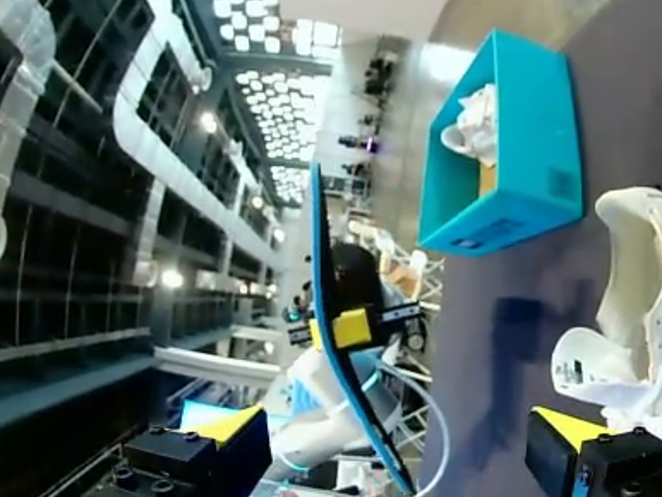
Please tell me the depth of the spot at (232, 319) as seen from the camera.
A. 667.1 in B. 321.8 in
B
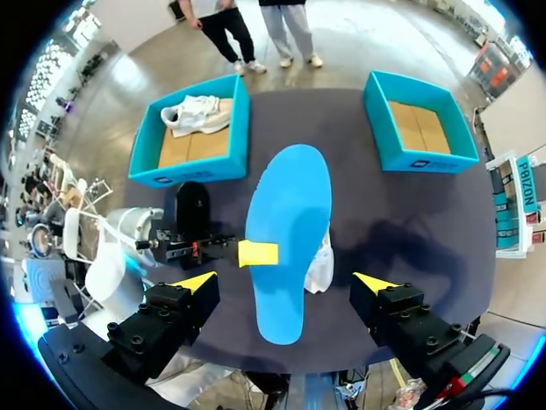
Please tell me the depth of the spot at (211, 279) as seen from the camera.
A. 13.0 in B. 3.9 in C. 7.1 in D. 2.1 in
B
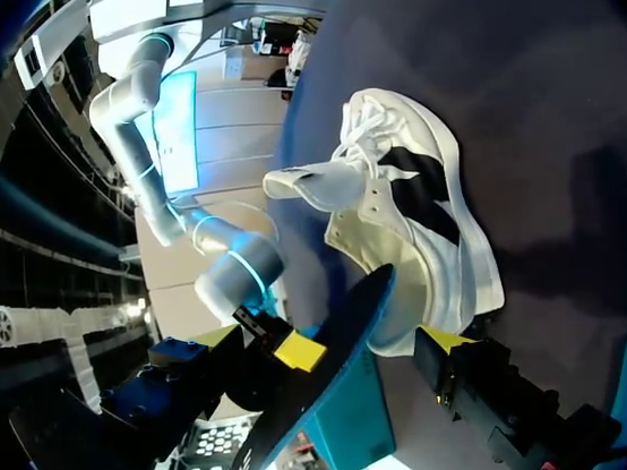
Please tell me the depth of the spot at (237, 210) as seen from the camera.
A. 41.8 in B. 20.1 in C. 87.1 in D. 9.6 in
C
